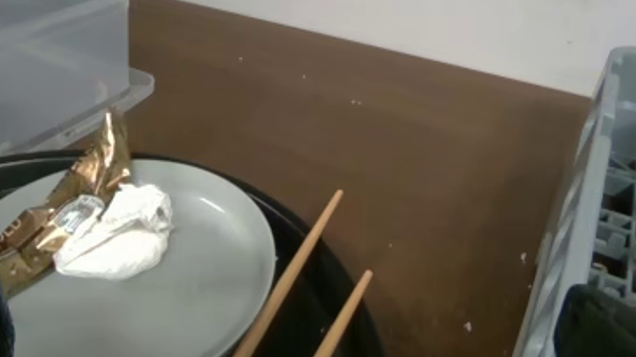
The left-right offset of the white napkin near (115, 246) with respect to the end effector is 89 millimeters to the left.
In the tool frame, the up-or-down offset from the tool line to the plate near (119, 340) is 161 millimeters down.
The approach depth from the fingertips to the plate near (119, 340) is about 142 millimeters.
Along the gripper's pointing direction, the white napkin lies ahead of the fingertips by 178 millimeters.
The off-center distance of the plate near (119, 340) from the gripper centerline is 82 millimeters to the left.
